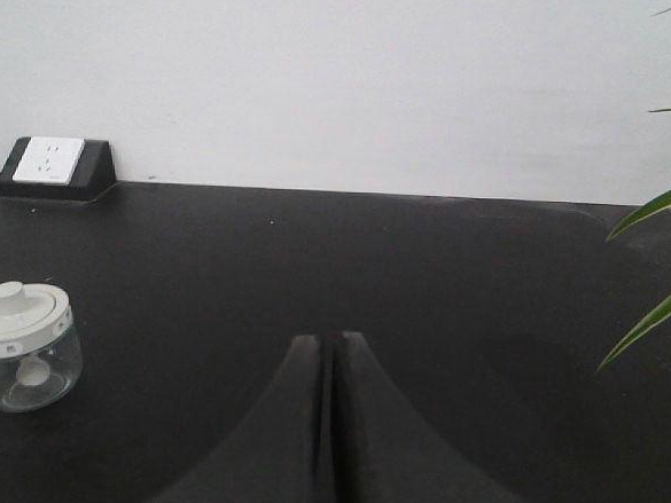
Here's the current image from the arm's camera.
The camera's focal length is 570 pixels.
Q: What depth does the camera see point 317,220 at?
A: Maybe 31.1in.
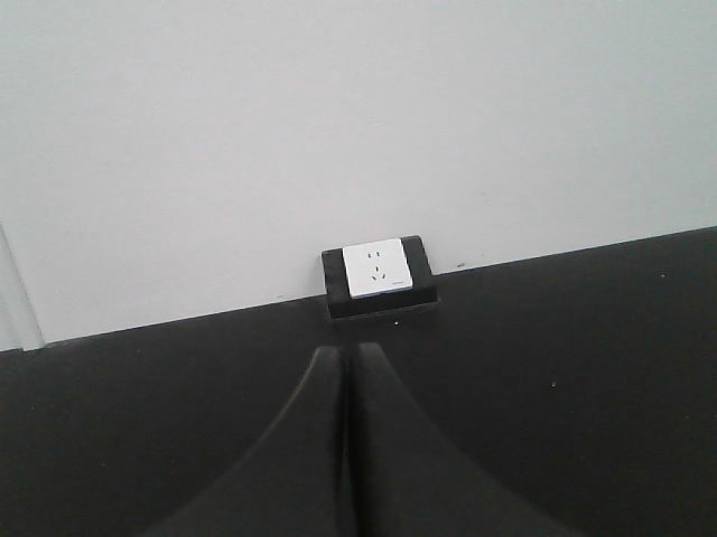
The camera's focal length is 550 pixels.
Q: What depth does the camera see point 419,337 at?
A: Maybe 25.9in.
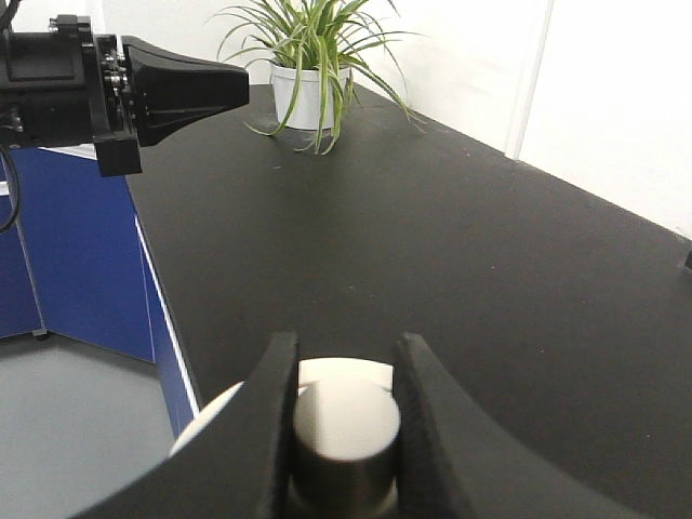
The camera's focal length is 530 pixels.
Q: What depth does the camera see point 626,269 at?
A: Maybe 27.9in.
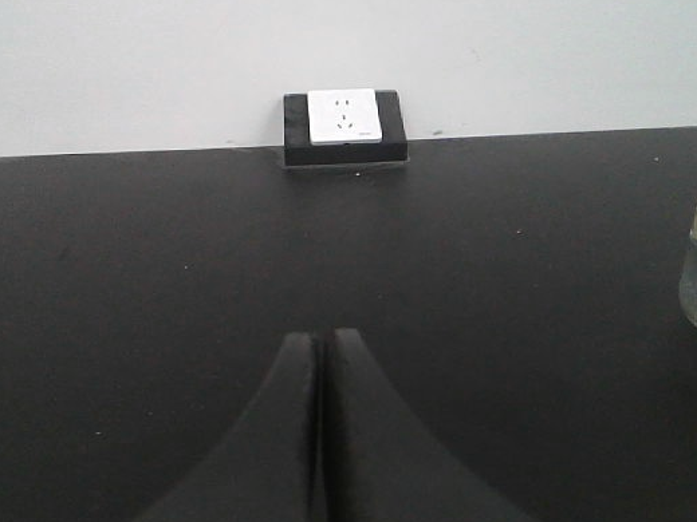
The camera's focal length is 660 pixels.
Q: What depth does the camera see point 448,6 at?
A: Maybe 31.3in.
